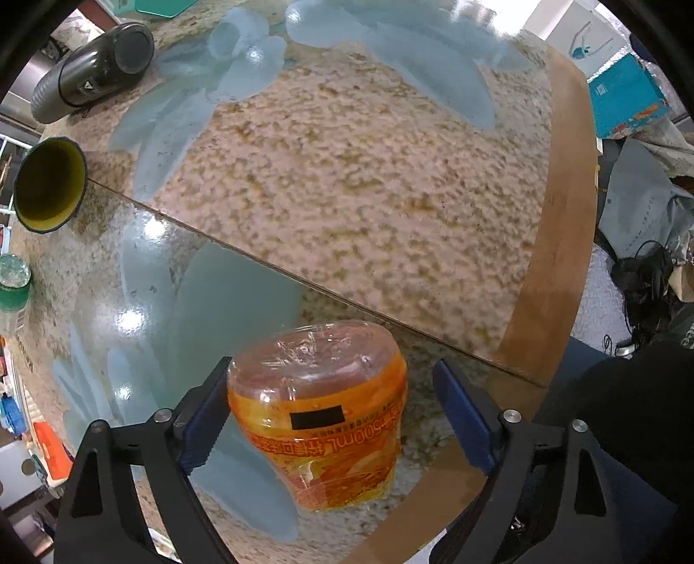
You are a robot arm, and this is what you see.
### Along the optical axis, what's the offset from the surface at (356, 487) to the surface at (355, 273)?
About 4.3 centimetres.

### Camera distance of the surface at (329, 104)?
Depth: 12.0 centimetres.

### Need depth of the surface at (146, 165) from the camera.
About 12.5 centimetres.

